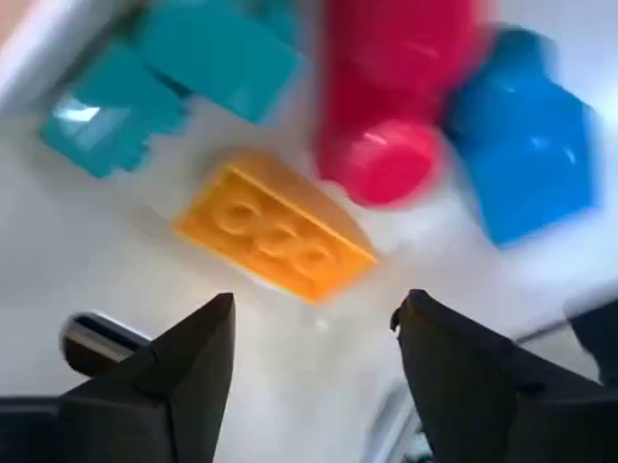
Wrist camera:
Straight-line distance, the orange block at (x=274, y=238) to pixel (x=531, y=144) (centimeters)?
about 7.6 centimeters
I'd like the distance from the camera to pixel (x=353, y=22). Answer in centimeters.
about 8.7 centimeters
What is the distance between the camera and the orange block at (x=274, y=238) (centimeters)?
about 13.5 centimeters
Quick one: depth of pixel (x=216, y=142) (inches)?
about 5.2 inches
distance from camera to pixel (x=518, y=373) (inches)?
about 2.6 inches
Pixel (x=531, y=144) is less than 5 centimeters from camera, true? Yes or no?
no
